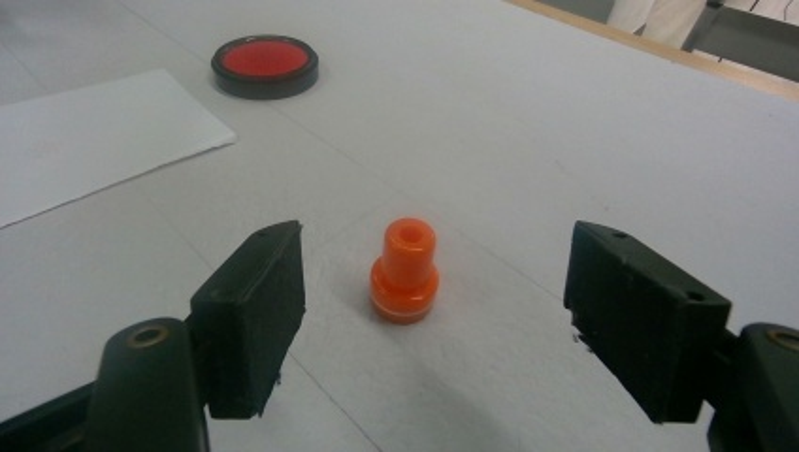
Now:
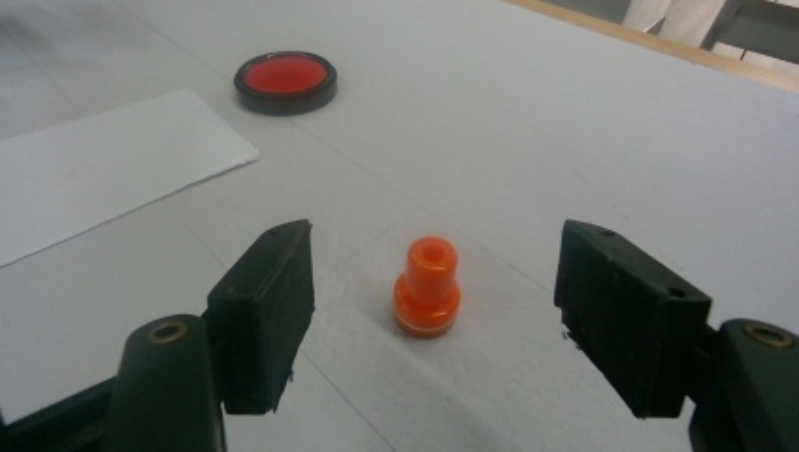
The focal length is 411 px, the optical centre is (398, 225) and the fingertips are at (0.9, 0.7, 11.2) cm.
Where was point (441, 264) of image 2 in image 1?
[419, 245]
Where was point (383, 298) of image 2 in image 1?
[360, 283]
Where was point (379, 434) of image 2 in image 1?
[352, 419]
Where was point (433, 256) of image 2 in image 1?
[411, 237]
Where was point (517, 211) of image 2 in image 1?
[498, 200]
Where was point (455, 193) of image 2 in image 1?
[436, 179]
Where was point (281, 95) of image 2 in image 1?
[260, 78]
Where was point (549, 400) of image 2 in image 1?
[527, 386]
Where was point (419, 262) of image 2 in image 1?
[396, 244]
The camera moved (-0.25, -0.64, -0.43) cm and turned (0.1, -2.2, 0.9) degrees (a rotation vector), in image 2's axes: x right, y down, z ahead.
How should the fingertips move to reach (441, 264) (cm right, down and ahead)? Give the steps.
Same point in image 1: (419, 245)
Lens distortion: small
With the camera's turn undone = (419, 245) rotated by (-0.1, 2.2, -0.9) degrees = (435, 245)
Disparity in y = 245 - 264 = -19 px
Pixels from centre = 245 - 225 = 20 px
Depth = (focal length × move down - pixels from centre × move ahead) / disparity = (411 × (-0.64) - 20 × (-0.43)) / (-19) = (-263.04 - (-8.6)) / (-19) = -254.44 / (-19) = 13.4 cm
Right of the camera = (x - centre x) × depth / focal length = (441 - 398) × 13.4 / 411 = 1.4 cm
Down from the camera = (y - centre y) × depth / focal length = (264 - 225) × 13.4 / 411 = 1.3 cm
From the fingertips = (right, down, depth) - fingertips = (1.4, 1.3, 13.4) - (0.9, 0.7, 11.2) = (0.5, 0.6, 2.2) cm
Would closing now pinch that exact spot? no
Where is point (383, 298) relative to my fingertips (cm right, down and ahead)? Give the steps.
Same point in image 1: (360, 283)
Lens distortion: small
With the camera's turn undone = (360, 283) rotated by (-0.1, 2.2, -0.9) degrees = (377, 284)
Disparity in y = 284 - 298 = -14 px
Pixels from centre = 284 - 225 = 59 px
Depth = (focal length × move down - pixels from centre × move ahead) / disparity = (411 × (-0.64) - 59 × (-0.43)) / (-14) = (-263.04 - (-25.37)) / (-14) = -237.67 / (-14) = 17.0 cm
Right of the camera = (x - centre x) × depth / focal length = (383 - 398) × 17.0 / 411 = -0.6 cm
Down from the camera = (y - centre y) × depth / focal length = (298 - 225) × 17.0 / 411 = 3.0 cm
From the fingertips = (right, down, depth) - fingertips = (-0.6, 3.0, 17.0) - (0.9, 0.7, 11.2) = (-1.5, 2.3, 5.8) cm
Would closing now pinch that exact spot? no
